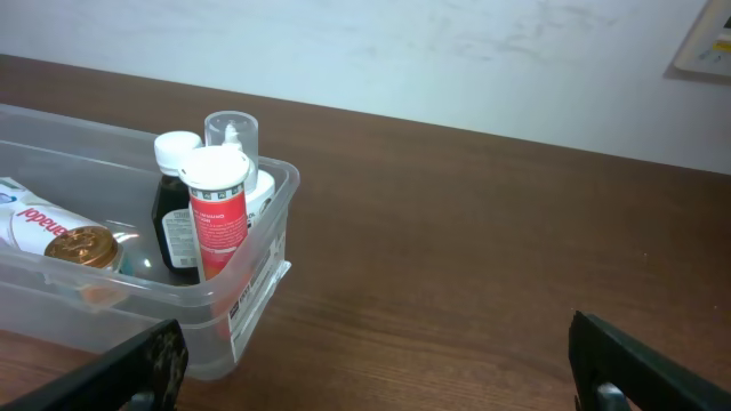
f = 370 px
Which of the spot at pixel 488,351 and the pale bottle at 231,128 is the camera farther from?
The spot at pixel 488,351
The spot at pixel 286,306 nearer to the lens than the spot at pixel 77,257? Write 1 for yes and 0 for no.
0
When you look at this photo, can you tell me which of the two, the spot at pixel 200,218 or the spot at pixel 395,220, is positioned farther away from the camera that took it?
The spot at pixel 395,220
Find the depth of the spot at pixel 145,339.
About 76 mm
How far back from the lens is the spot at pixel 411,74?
About 570 mm
